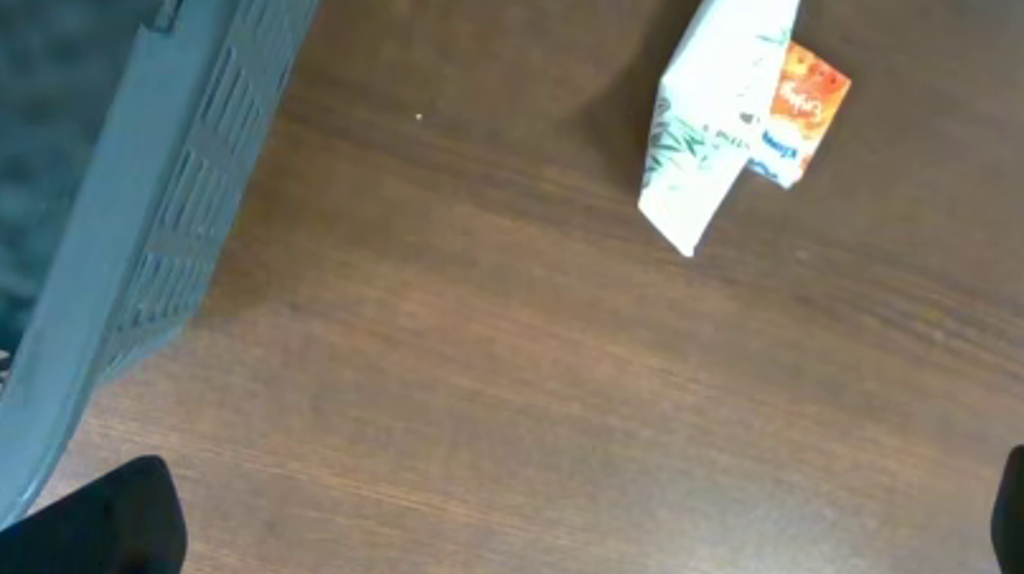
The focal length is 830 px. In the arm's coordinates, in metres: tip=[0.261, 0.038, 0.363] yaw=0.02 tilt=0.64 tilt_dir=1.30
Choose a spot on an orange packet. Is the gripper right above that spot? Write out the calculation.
Orange packet: at (814, 87)
Going straight down, the gripper lands at: (449, 368)
Gap right in the image: about 0.211 m
Gap up in the image: about 0.169 m
Image right, in the arm's axes = (cos(yaw), sin(yaw)) = (cos(0.02), sin(0.02)) = (1.000, 0.020)
Image up, in the arm's axes = (-sin(yaw), cos(yaw)) = (-0.020, 1.000)
Move = gap right * image right + gap up * image up = 0.211 * (1.000, 0.020) + 0.169 * (-0.020, 1.000) = (0.208, 0.173) m
New position = tip + move = (0.261, 0.038) + (0.208, 0.173) = (0.469, 0.211) m
Distance to move = sqrt(0.208^2 + 0.173^2) = 0.271 m
Lined up (within 0.02 m)? 0.271 >= 0.02, so no
